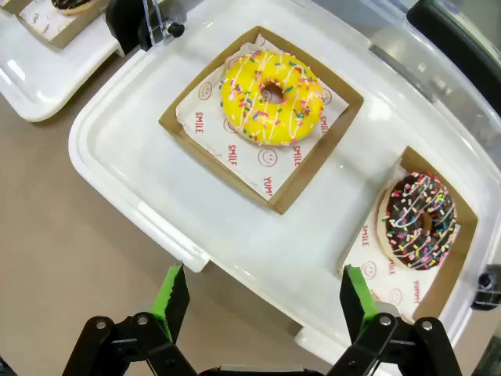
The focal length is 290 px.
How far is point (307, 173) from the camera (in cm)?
24.5
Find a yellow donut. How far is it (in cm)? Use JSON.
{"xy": [277, 124], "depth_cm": 23.3}
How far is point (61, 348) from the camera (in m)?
0.215
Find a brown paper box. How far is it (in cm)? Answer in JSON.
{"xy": [303, 174], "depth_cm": 24.9}
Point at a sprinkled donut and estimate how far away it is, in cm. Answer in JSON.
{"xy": [416, 218], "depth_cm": 22.6}
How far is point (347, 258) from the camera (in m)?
0.255
